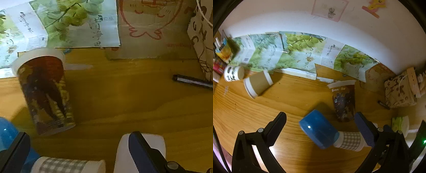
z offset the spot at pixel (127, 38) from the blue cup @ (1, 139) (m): 0.128
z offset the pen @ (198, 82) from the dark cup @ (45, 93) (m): 0.055
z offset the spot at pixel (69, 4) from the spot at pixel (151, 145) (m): 0.084
